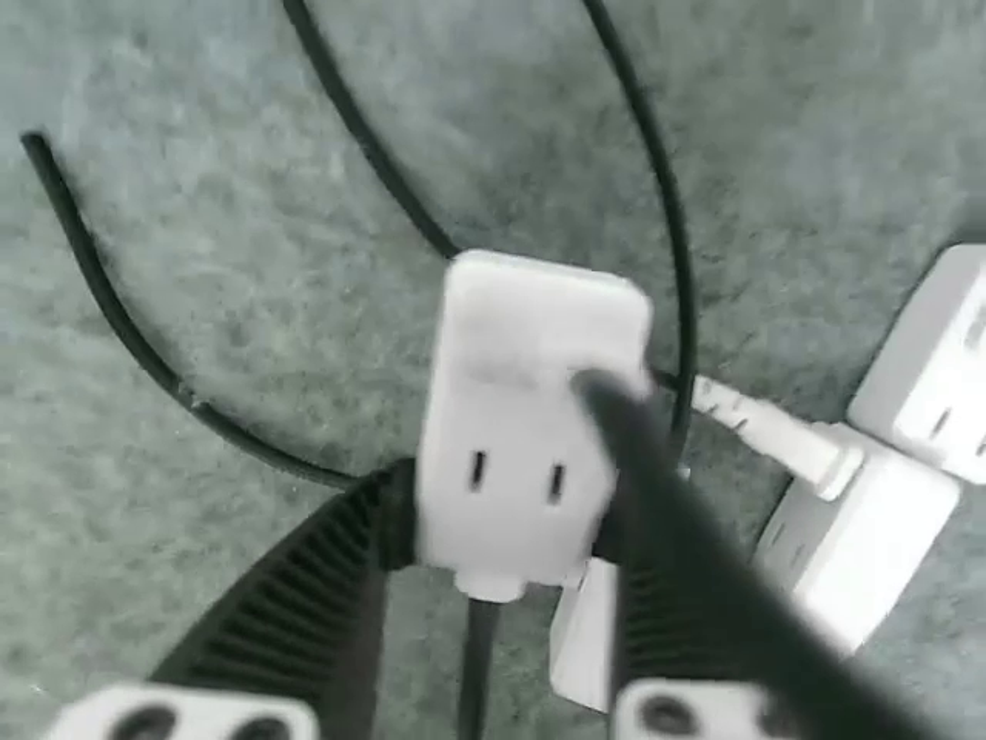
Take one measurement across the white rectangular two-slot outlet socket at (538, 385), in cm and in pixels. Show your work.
Real span ~ 5.3 cm
Edges: (510, 577), (556, 264)
Span in the image = sqrt((556 - 510)**2 + (577 - 264)**2) = 316 px
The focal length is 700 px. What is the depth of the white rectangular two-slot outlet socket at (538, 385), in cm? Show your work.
Depth = focal length * real span / span in the image = 700 * 5.3 / 316 = 11.7 cm
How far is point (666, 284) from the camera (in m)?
0.168
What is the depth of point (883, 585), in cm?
15.8
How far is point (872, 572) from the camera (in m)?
0.157
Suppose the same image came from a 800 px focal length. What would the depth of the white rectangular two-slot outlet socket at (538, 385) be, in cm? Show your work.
Depth = focal length * real span / span in the image = 800 * 5.3 / 316 = 13.4 cm
